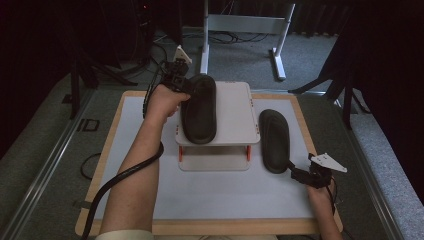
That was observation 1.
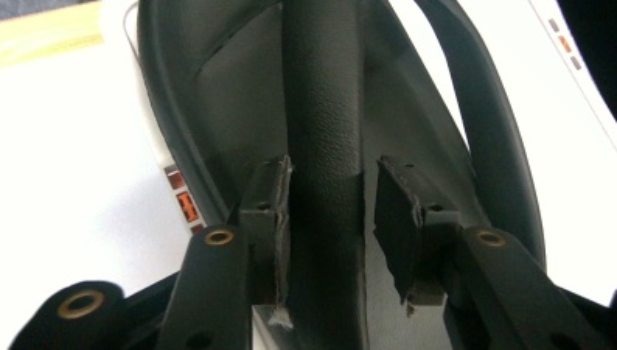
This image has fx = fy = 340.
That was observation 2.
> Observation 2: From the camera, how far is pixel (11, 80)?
Its depth is about 28.4 cm.
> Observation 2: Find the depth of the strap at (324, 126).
Around 9.3 cm.
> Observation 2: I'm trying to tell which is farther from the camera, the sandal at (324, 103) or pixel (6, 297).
pixel (6, 297)
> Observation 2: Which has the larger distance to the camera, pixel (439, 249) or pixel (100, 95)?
Pixel (100, 95) is farther.
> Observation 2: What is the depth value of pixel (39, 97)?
It's about 28.7 cm away.
